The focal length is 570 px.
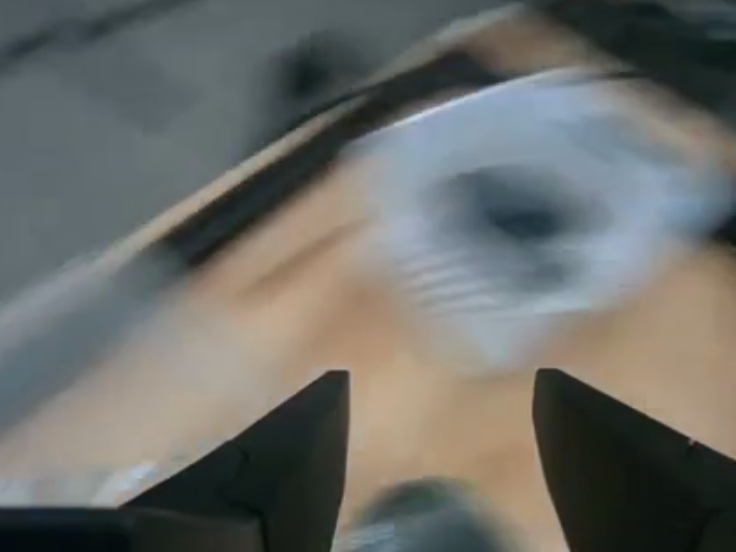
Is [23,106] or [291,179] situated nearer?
[291,179]

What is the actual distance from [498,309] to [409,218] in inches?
3.42

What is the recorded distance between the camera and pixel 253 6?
7.006 feet

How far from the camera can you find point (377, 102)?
1.489 ft

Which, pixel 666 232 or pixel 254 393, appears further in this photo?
pixel 666 232

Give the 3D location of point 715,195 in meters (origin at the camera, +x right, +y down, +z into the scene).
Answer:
(0.306, -0.071, 0.483)

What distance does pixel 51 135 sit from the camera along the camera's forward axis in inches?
60.44

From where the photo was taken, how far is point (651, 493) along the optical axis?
0.065 meters

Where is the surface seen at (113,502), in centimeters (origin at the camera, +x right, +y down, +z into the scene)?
(-11.2, 9.9, 25.1)

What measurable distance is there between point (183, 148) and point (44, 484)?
147.7cm

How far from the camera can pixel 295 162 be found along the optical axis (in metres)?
0.402

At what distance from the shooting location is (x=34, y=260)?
1.292m

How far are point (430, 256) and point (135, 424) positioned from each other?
0.659 ft

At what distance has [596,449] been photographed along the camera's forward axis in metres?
0.078

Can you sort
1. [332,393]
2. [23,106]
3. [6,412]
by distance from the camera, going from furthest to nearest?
[23,106], [6,412], [332,393]

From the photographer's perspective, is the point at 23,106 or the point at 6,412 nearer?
the point at 6,412

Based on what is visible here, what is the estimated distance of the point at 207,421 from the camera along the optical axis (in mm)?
283

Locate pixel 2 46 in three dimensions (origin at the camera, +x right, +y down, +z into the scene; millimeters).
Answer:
(-1060, -667, 1717)

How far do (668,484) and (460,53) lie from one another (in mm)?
528

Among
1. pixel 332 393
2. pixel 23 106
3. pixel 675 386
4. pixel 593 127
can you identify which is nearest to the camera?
pixel 332 393

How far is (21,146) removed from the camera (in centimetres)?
149.2

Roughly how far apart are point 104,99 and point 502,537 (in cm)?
173.1

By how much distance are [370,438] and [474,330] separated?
0.100 metres
